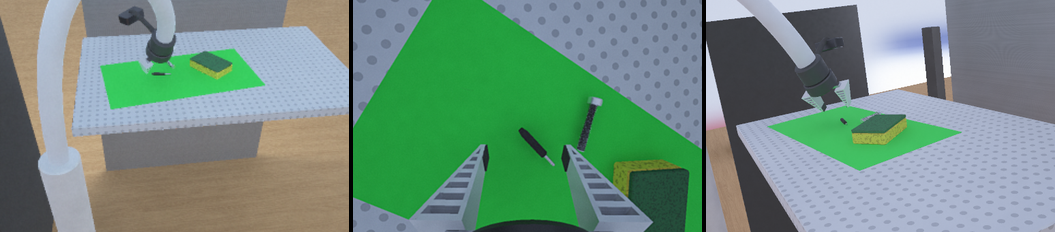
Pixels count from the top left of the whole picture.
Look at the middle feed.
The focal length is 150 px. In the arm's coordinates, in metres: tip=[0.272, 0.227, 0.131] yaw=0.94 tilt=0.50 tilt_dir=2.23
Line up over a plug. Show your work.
Plug: at (534, 145)
Going straight down, the gripper lands at: (518, 137)
Offset right in the image ≈ 0.016 m
Offset up in the image ≈ -0.005 m
Image right, in the arm's axes = (cos(yaw), sin(yaw)) = (cos(0.94), sin(0.94)) = (0.590, 0.808)
Image up, in the arm's axes = (-sin(yaw), cos(yaw)) = (-0.808, 0.590)
Move = offset right · image right + offset up · image up = 0.016 · (0.590, 0.808) + (-0.005) · (-0.808, 0.590) = (0.013, 0.010) m
Target = tip + move = (0.272, 0.227) + (0.013, 0.010) = (0.285, 0.237) m
Length of the move = √(0.013² + 0.010²) = 0.016 m
Lined up to begin with (within 0.02 m)? 0.016 < 0.02, so yes
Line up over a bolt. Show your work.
Bolt: at (587, 125)
Going straight down, the gripper lands at: (518, 137)
Offset right in the image ≈ 0.077 m
Offset up in the image ≈ 0.015 m
Image right, in the arm's axes = (cos(yaw), sin(yaw)) = (cos(0.94), sin(0.94)) = (0.590, 0.808)
Image up, in the arm's axes = (-sin(yaw), cos(yaw)) = (-0.808, 0.590)
Move = offset right · image right + offset up · image up = 0.077 · (0.590, 0.808) + 0.015 · (-0.808, 0.590) = (0.033, 0.071) m
Target = tip + move = (0.272, 0.227) + (0.033, 0.071) = (0.305, 0.298) m
Length of the move = √(0.033² + 0.071²) = 0.078 m
Lined up to begin with (within 0.02 m)? 0.078 ≥ 0.02, so no
